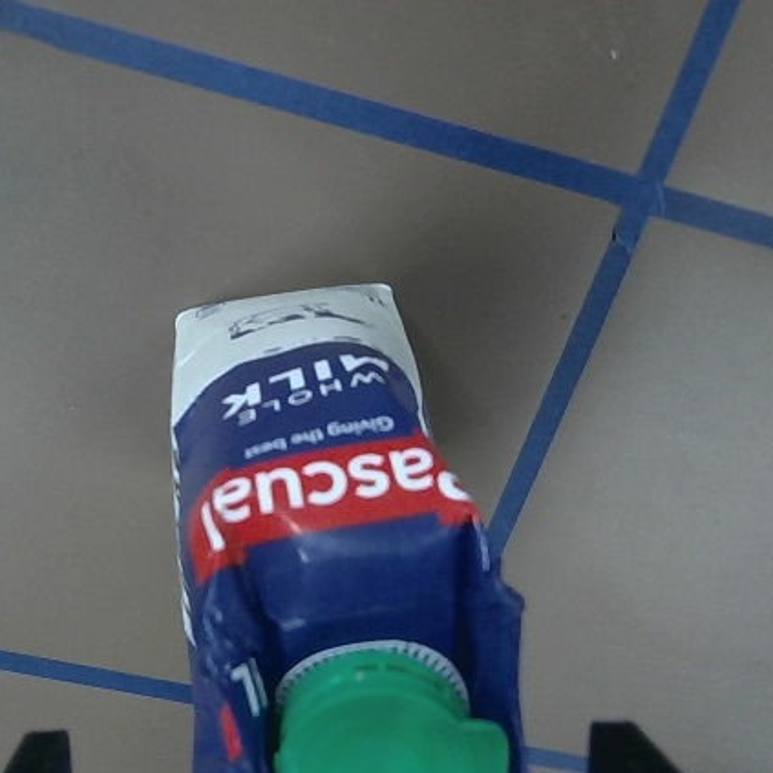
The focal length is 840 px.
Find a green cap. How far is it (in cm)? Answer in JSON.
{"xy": [386, 766], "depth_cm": 12.7}
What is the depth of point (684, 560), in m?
0.342
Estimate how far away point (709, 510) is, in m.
0.333
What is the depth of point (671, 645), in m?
0.359
